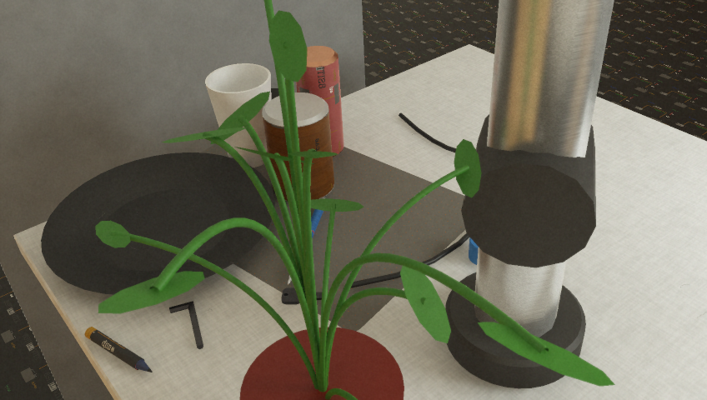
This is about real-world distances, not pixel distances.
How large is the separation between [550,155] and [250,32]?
0.849 metres

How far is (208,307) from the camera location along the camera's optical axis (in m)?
0.679

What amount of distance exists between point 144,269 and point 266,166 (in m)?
0.375

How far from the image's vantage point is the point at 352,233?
0.760 meters

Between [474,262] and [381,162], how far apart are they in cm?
21.4

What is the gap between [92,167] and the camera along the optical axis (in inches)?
44.86

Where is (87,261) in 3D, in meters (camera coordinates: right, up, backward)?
(-0.279, -0.064, -0.729)

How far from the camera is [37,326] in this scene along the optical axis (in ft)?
3.963

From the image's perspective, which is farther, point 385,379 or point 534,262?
point 534,262

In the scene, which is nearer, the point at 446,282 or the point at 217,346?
the point at 446,282

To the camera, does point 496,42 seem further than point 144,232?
No

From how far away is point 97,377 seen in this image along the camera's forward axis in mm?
1346

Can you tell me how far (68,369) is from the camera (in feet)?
4.243

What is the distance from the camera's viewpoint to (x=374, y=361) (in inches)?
19.20

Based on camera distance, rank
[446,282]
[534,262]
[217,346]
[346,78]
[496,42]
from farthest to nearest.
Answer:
[346,78] → [217,346] → [534,262] → [496,42] → [446,282]

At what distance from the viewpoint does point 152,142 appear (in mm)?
1189

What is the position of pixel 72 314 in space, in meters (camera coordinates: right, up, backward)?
(-0.275, -0.112, -0.681)

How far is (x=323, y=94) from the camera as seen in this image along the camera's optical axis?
82.4 centimetres

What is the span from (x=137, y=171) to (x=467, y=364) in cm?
47.7

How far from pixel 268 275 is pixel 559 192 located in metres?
0.342

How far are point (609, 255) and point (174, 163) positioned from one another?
0.516 meters

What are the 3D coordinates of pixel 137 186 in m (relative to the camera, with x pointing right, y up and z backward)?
(-0.260, 0.017, -0.837)

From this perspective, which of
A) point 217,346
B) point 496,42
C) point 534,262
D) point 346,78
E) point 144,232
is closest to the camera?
point 496,42
